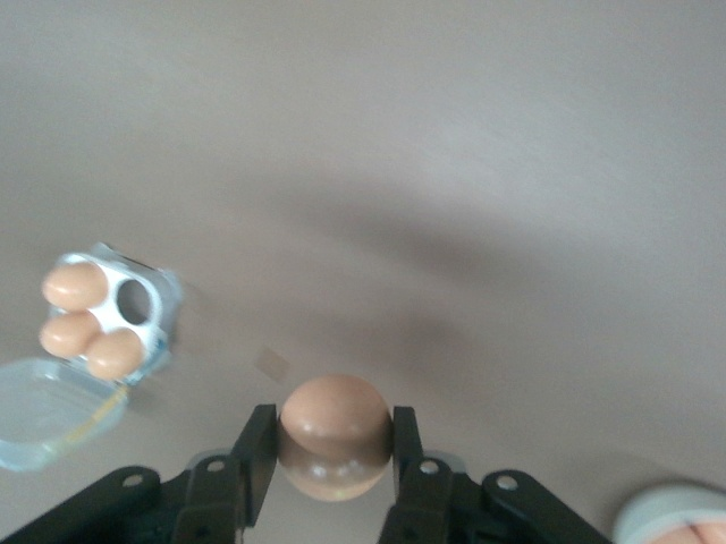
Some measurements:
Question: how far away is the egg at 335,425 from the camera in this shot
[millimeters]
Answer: about 139 millimeters

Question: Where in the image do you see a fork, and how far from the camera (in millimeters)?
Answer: not in frame

